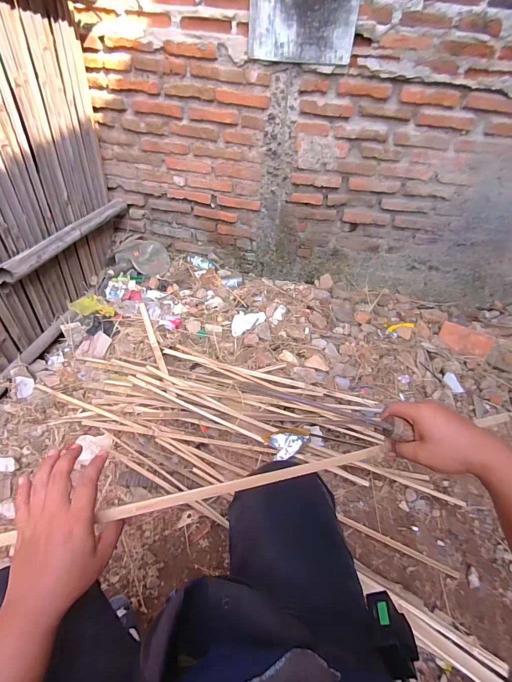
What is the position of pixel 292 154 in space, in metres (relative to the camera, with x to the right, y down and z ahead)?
(0.149, -0.764, 1.406)

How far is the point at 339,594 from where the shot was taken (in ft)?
1.57

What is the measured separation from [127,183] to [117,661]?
1700mm

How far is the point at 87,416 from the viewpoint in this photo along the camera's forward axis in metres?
1.06

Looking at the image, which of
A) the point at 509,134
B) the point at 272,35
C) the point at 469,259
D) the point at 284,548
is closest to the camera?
the point at 284,548

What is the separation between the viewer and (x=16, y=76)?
1.01 m

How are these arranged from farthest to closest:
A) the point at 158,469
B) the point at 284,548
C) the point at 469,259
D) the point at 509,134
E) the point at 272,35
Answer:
the point at 469,259
the point at 509,134
the point at 272,35
the point at 158,469
the point at 284,548

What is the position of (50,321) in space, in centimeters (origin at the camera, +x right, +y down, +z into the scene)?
(-78.0, -7.5, 130.3)

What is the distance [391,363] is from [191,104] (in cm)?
129.0

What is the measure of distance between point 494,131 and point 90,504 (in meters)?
1.73

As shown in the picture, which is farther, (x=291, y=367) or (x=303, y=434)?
(x=291, y=367)

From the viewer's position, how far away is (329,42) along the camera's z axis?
117.0 cm

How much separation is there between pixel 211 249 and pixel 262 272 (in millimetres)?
274

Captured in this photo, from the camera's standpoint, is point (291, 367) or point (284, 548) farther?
point (291, 367)

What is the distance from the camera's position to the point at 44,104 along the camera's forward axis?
1.13m

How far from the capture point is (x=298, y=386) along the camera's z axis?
3.877ft

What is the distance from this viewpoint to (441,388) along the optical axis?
1249 millimetres

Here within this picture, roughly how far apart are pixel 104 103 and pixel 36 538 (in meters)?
1.62

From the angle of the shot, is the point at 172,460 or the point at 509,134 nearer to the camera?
the point at 172,460

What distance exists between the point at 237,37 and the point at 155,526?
5.198 feet

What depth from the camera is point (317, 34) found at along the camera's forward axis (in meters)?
1.16

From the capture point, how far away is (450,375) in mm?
1295

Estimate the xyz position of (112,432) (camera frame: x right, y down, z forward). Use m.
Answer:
(-0.430, 0.276, 1.027)
